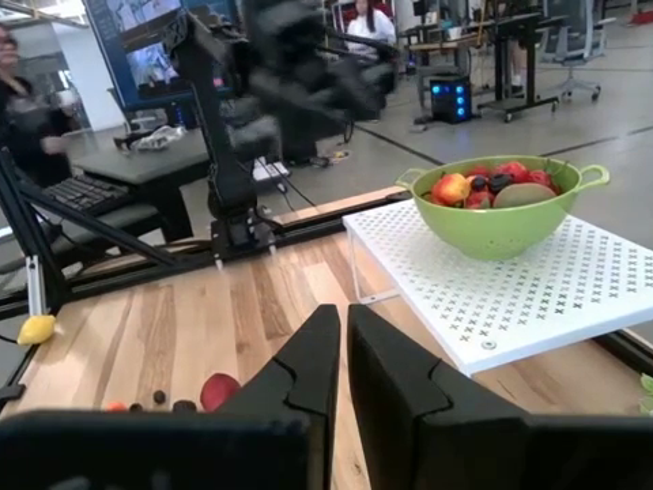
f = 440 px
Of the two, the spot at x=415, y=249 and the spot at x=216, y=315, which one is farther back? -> the spot at x=216, y=315
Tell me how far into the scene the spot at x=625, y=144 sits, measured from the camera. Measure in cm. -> 329.9 centimetres
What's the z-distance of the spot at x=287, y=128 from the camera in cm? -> 43.2 centimetres
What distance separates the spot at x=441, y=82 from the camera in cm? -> 443.6 centimetres
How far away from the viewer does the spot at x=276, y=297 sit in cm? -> 71.2 centimetres
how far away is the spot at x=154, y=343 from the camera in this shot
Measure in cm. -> 64.8 centimetres
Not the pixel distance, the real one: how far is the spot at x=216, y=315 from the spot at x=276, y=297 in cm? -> 9.8 centimetres
